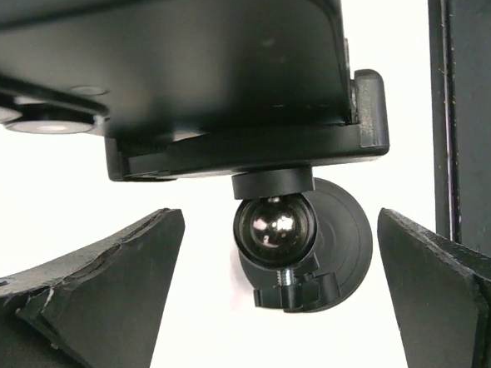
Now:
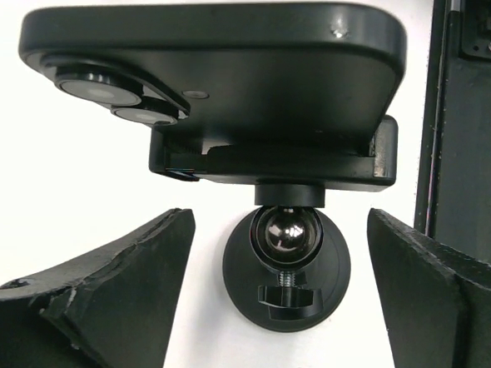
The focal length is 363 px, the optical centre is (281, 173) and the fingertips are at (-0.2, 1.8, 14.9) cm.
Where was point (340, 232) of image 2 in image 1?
[358, 205]
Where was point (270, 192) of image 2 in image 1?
[247, 184]
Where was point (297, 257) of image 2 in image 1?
[290, 252]
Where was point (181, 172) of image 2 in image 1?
[149, 175]
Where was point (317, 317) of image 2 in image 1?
[335, 301]
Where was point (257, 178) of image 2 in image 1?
[231, 170]
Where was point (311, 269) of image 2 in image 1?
[328, 249]
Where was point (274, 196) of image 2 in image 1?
[252, 188]
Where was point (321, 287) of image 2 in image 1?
[338, 268]
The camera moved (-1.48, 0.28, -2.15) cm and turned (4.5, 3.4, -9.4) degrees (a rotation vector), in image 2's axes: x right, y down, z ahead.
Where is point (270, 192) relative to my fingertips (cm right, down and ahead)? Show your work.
Match in image 1: (247, 184)
Lens distortion: small
With the camera's turn undone = (247, 184) rotated by (-4.5, -3.4, 9.4) degrees = (221, 205)
Parallax in x = 221 - 270 = -49 px
Pixels from centre = 221 - 281 = -60 px
Depth = (focal length × move right - pixels from centre × move ahead) / parallax = (363 × (-1.48) - (-60) × (-2.15)) / (-49) = (-537.24 - 129) / (-49) = -666.24 / (-49) = 13.6 cm
Right of the camera = (x - centre x) × depth / focal length = (270 - 281) × 13.6 / 363 = -0.4 cm
Down from the camera = (y - centre y) × depth / focal length = (192 - 173) × 13.6 / 363 = 0.7 cm
From the fingertips = (right, down, depth) - fingertips = (-0.4, 0.7, 13.6) - (-0.2, 1.8, 14.9) = (-0.2, -1.1, -1.3) cm
Is that point where the fingertips would close? maybe
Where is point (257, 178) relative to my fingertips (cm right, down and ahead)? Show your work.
Match in image 1: (231, 170)
Lens distortion: small
With the camera's turn undone = (231, 170) rotated by (-4.5, -3.4, 9.4) degrees = (208, 189)
Parallax in x = 208 - 257 = -49 px
Pixels from centre = 208 - 281 = -73 px
Depth = (focal length × move right - pixels from centre × move ahead) / parallax = (363 × (-1.48) - (-73) × (-2.15)) / (-49) = (-537.24 - 156.95) / (-49) = -694.19 / (-49) = 14.2 cm
Right of the camera = (x - centre x) × depth / focal length = (257 - 281) × 14.2 / 363 = -0.9 cm
Down from the camera = (y - centre y) × depth / focal length = (178 - 173) × 14.2 / 363 = 0.2 cm
From the fingertips = (right, down, depth) - fingertips = (-0.9, 0.2, 14.2) - (-0.2, 1.8, 14.9) = (-0.7, -1.6, -0.7) cm
Is that point where the fingertips would close? maybe
